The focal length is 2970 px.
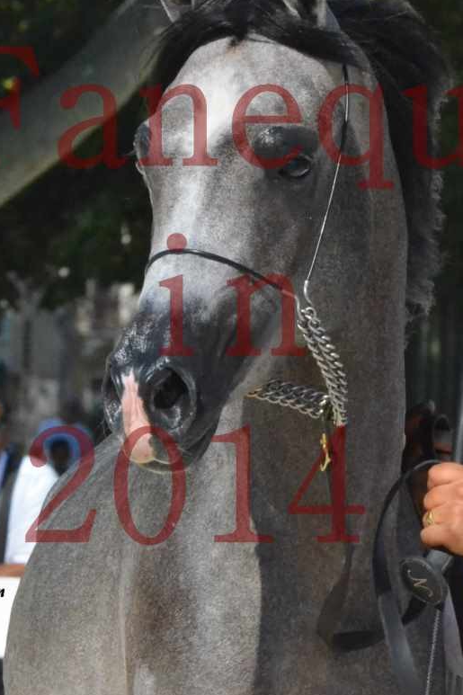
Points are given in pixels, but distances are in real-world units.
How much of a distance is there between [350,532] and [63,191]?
21.8 metres

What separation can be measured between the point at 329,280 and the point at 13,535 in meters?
7.31

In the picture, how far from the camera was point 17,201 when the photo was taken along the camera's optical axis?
2709 cm

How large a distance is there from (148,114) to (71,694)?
1.27 metres

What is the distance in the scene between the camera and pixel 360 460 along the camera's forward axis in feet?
18.0

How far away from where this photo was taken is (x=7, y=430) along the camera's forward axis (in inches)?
554

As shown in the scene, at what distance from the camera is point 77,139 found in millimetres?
19794

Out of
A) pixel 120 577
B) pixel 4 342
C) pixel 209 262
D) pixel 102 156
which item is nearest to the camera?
pixel 209 262

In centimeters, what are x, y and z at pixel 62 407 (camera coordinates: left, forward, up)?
(235, 4123, -84)

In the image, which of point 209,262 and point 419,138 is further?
point 419,138

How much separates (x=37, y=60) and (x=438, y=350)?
424cm

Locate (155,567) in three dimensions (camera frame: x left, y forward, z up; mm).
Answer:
(139, 5466, -405)

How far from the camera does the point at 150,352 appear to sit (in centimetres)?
466

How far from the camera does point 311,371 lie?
5.44 meters

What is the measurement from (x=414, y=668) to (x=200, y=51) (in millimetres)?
1241

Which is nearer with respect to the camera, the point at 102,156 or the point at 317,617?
the point at 317,617

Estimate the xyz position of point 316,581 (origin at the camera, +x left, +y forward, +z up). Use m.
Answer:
(-0.16, 5.43, -0.43)

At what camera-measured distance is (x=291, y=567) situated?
541cm

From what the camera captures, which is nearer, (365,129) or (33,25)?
(365,129)

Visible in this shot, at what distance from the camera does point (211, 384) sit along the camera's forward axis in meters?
4.79

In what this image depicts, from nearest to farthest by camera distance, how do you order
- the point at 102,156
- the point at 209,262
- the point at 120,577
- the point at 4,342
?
the point at 209,262
the point at 120,577
the point at 102,156
the point at 4,342

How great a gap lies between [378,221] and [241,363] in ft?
2.26

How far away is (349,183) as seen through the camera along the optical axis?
18.0 ft
